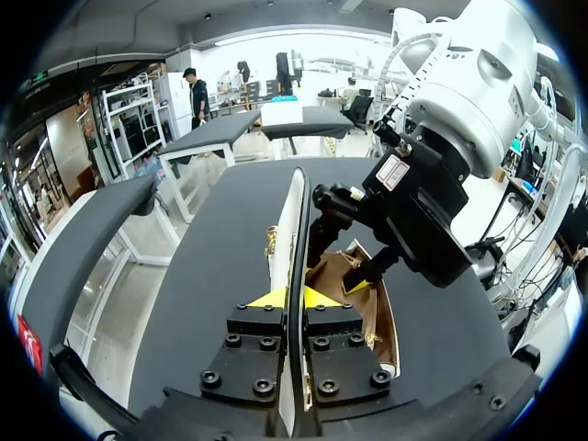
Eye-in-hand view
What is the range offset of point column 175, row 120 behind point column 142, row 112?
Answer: 0.82 metres
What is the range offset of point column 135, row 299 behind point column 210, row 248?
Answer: 0.63 metres
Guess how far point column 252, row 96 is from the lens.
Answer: 4.61 metres
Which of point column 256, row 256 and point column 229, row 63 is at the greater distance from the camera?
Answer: Point column 229, row 63
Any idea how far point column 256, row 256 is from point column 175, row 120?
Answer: 4.77 metres
